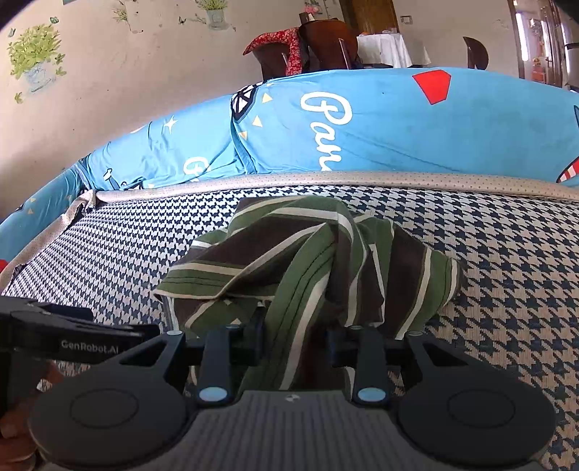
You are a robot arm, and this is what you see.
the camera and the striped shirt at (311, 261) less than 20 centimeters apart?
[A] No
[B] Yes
B
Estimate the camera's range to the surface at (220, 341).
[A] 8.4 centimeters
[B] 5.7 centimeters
A
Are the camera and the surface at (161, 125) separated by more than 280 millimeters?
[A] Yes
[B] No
A
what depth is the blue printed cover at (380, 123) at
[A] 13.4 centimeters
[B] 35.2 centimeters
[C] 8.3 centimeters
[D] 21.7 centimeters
B
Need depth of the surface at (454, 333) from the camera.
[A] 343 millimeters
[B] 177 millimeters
B
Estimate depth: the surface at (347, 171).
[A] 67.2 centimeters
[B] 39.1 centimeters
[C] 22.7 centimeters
B
